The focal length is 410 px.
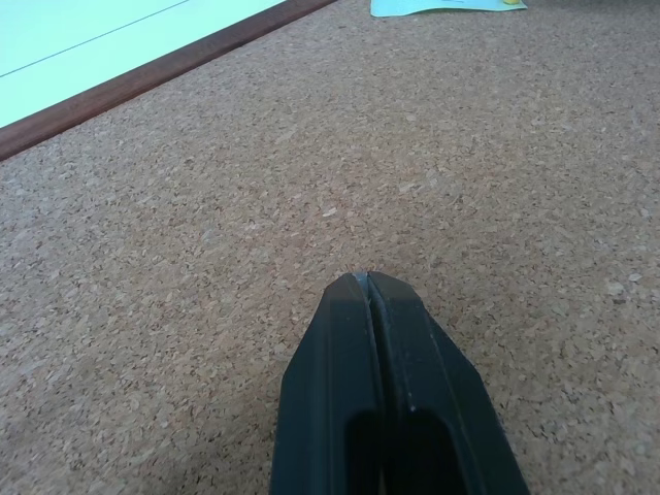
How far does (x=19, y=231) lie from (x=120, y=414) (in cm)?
7.6

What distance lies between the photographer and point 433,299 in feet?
0.339

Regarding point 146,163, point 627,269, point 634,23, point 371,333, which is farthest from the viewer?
point 634,23

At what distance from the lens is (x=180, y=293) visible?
4.30 inches

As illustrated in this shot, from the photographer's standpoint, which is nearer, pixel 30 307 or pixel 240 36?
pixel 30 307

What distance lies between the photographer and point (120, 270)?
115 millimetres

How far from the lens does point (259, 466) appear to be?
83 mm

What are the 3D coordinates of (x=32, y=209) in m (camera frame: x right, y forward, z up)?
(-0.098, 0.133, 0.013)

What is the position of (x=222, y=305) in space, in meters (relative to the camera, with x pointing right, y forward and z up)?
(-0.028, 0.106, -0.014)

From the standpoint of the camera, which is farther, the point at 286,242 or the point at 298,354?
the point at 286,242

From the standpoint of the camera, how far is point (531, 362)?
92 millimetres

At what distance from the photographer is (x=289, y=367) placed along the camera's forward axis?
0.262ft

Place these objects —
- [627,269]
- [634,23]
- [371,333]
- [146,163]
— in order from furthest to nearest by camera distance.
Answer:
1. [634,23]
2. [146,163]
3. [627,269]
4. [371,333]

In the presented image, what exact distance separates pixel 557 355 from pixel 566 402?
0.035 feet

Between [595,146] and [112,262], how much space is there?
15.5 centimetres

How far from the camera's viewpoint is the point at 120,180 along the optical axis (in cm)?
13.8

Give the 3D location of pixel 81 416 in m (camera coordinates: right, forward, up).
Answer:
(-0.056, 0.091, -0.038)

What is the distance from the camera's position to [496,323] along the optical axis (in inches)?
3.87

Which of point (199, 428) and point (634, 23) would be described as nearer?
point (199, 428)

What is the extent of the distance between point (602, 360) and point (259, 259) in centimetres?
8.8

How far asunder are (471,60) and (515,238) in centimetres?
9.4

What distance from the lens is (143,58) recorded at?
0.705 feet

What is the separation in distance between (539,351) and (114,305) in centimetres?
10.7
